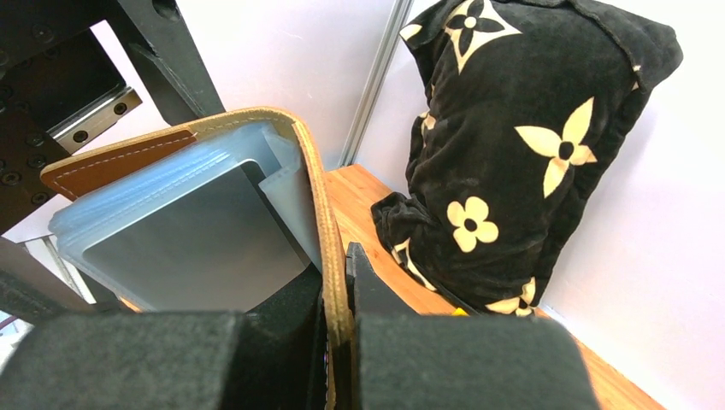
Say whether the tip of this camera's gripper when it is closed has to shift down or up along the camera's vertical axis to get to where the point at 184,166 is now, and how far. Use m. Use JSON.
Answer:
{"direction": "up", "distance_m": 0.030}

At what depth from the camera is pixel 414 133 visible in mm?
823

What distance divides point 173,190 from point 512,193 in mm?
623

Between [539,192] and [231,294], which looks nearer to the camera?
[231,294]

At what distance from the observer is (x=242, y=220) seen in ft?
0.368

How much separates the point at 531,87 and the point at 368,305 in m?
0.596

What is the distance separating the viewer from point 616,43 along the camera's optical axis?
531 millimetres

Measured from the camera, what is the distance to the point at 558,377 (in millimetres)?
31

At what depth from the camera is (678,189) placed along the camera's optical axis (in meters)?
0.655

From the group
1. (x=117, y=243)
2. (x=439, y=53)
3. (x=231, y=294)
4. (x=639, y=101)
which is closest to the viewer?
(x=117, y=243)

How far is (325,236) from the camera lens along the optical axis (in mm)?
92

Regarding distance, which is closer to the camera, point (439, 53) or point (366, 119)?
point (439, 53)

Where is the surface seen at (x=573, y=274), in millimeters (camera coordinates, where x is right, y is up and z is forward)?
(470, -157, 802)

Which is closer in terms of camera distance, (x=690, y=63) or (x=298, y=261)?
(x=298, y=261)

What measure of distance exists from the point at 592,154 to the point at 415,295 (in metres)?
0.418

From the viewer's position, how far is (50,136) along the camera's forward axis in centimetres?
13.7

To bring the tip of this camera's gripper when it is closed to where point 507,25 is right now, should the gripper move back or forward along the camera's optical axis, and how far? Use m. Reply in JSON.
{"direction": "forward", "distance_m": 0.437}

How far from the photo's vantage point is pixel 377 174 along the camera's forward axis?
107.1 cm

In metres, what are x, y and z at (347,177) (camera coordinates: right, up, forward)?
(-0.032, 0.071, 1.027)

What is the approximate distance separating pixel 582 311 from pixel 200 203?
0.921m

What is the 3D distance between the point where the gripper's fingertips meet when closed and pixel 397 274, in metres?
0.661

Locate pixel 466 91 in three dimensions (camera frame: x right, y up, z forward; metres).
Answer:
(0.185, 0.192, 0.633)

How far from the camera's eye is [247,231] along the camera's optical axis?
115 millimetres

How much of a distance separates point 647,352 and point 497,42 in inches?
27.35

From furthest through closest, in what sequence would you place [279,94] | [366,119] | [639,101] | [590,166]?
[366,119] > [279,94] > [590,166] > [639,101]

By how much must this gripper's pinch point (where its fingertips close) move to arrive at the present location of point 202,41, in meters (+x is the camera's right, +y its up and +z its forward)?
(-0.248, 0.281, 0.442)

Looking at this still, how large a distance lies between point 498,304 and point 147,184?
29.62 inches
